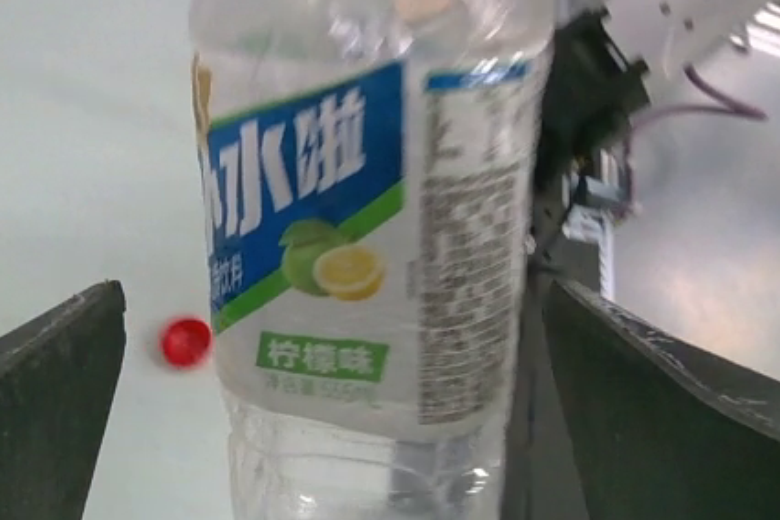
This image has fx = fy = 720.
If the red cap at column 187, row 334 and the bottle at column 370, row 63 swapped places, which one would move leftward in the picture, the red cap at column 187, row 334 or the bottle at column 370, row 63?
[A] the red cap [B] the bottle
[B]
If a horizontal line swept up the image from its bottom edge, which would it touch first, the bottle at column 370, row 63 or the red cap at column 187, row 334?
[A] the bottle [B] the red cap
[B]
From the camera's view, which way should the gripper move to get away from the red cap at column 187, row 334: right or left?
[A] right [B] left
[A]
